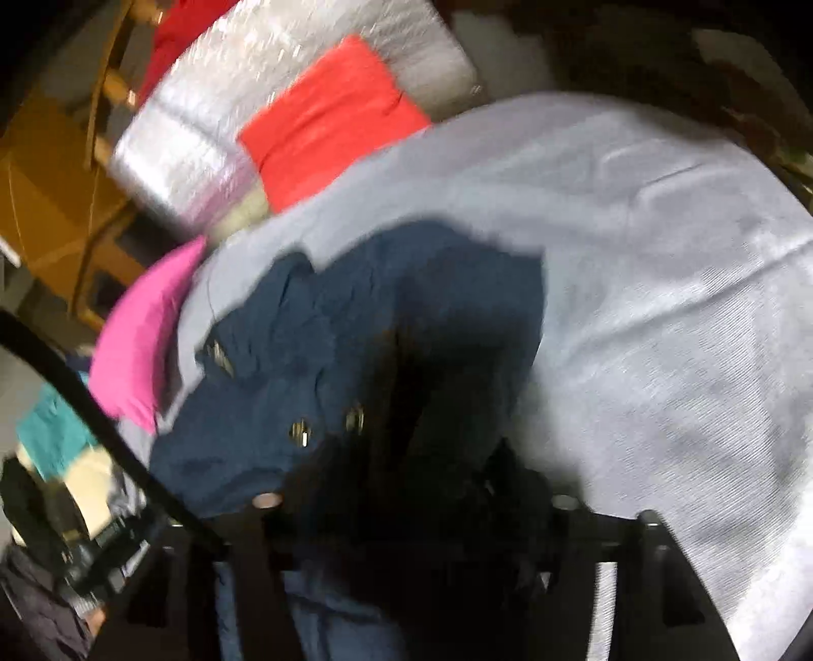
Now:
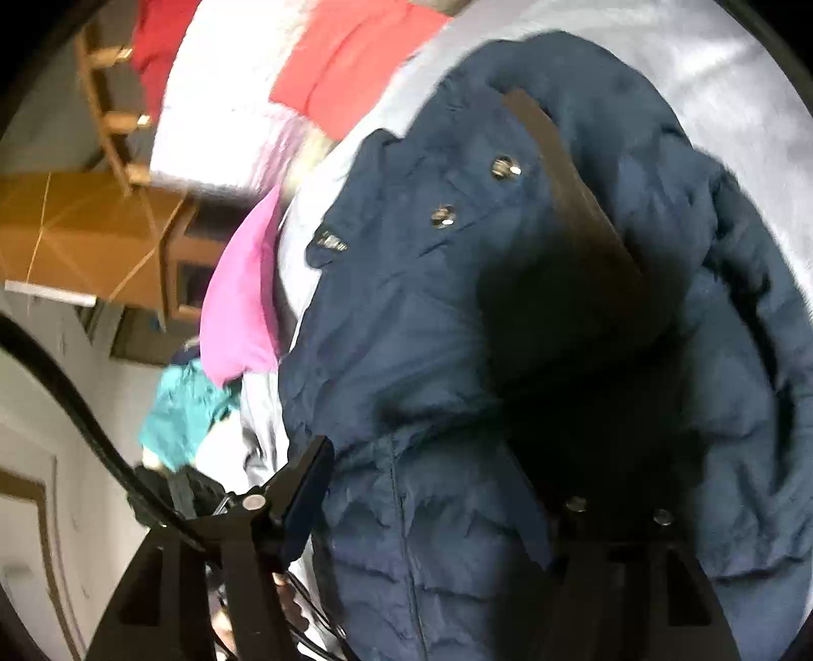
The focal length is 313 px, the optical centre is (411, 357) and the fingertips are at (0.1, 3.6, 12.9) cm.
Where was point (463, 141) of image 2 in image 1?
[346, 344]
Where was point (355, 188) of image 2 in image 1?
[257, 310]
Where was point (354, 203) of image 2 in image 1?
[249, 321]
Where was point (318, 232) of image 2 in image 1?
[211, 335]
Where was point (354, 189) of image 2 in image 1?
[256, 311]
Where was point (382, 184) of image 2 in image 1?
[276, 320]
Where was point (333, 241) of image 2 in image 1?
[219, 354]
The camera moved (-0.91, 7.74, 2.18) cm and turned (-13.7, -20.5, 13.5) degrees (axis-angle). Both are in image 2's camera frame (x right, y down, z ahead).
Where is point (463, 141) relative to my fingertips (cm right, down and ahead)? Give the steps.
Match in image 1: (346, 344)
Lens distortion: too large to triangulate
Depth ~ 14.3 cm
Right of the camera ~ 2.9 cm
Down from the camera ~ -12.1 cm
From the fingertips = (right, down, depth) - fingertips = (2.9, -12.1, 14.3) - (0.1, 3.6, 12.9) = (2.8, -15.7, 1.4) cm
Between the fingers? no
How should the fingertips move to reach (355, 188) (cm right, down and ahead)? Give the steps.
Match in image 1: (257, 310)
Lens distortion: too large to triangulate
Depth ~ 27.2 cm
Right of the camera ~ -5.5 cm
Down from the camera ~ -16.6 cm
From the fingertips = (right, down, depth) - fingertips = (-5.5, -16.6, 27.2) - (0.1, 3.6, 12.9) = (-5.6, -20.2, 14.3) cm
Between the fingers? no
